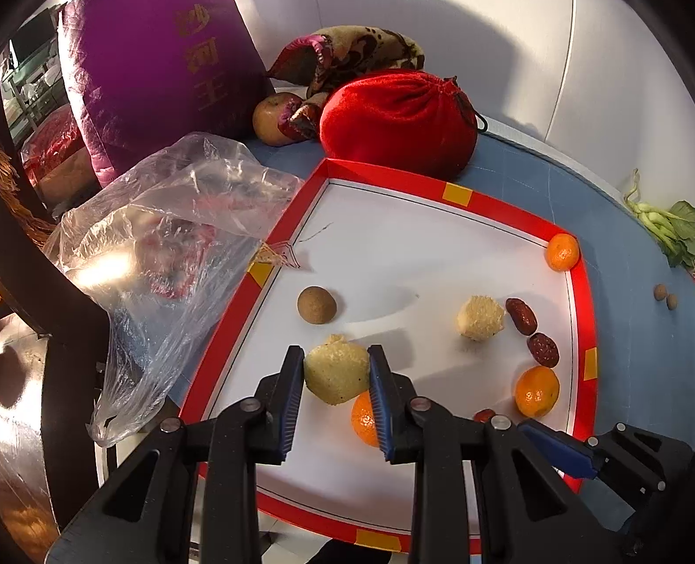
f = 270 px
Q: Can you see whether point (285, 151) or point (369, 162) is farther from the camera?
A: Point (285, 151).
Q: Depth of point (376, 478) from the viewer?
A: Roughly 126 mm.
Q: How far off is point (520, 95) from whoever took this picture?
A: Roughly 267 mm.
Q: Which of these is closer to the viewer: point (377, 334) or point (482, 201)?
A: Point (377, 334).
Q: Give me the range from the camera to point (531, 266).
A: Roughly 200 mm.
Q: Measure point (520, 95) to point (377, 334), straight line.
A: Roughly 403 mm.
